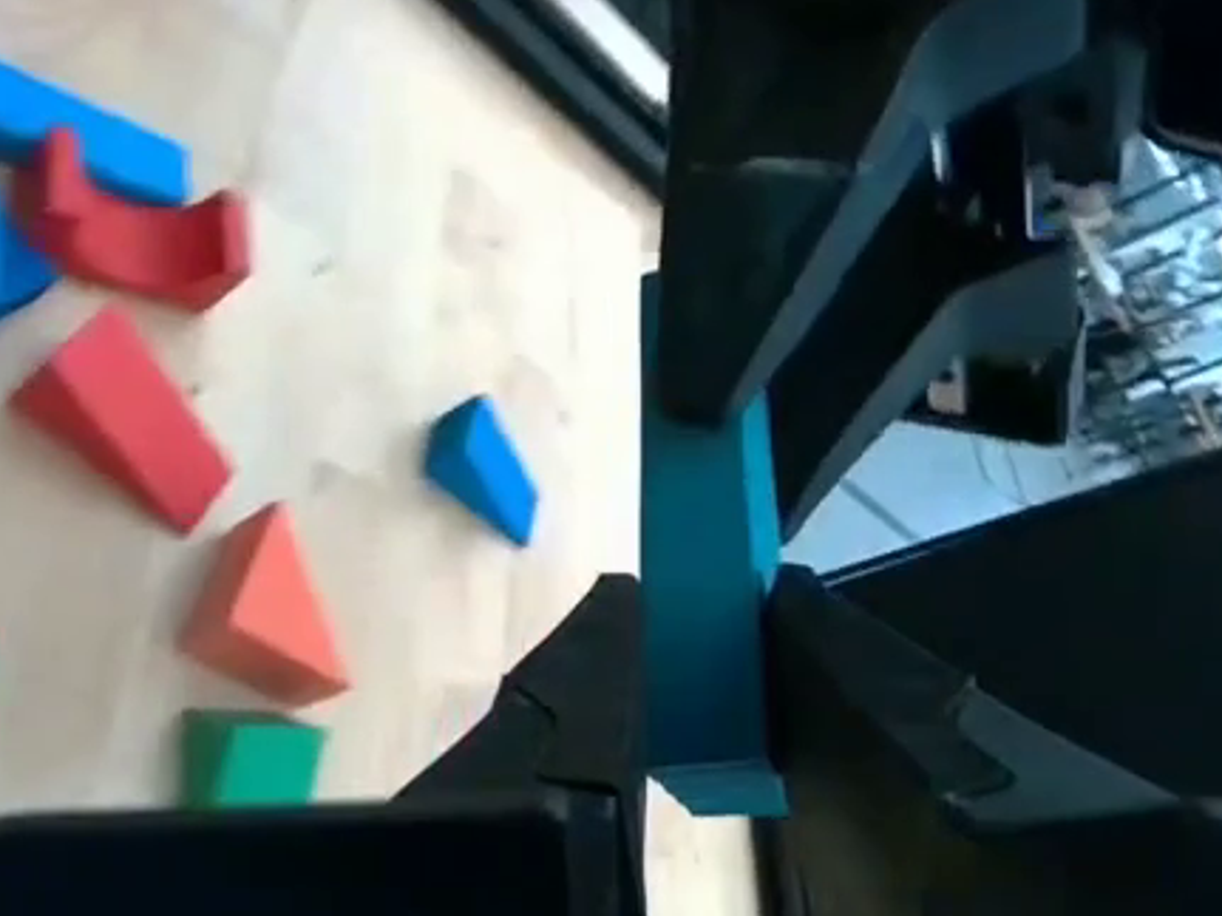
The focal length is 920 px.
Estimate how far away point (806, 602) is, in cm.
9.6
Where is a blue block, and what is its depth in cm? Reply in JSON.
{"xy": [472, 460], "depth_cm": 32.4}
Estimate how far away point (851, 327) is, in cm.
13.7
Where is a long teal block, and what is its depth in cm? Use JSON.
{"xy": [710, 548], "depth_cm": 10.5}
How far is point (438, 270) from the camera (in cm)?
36.1
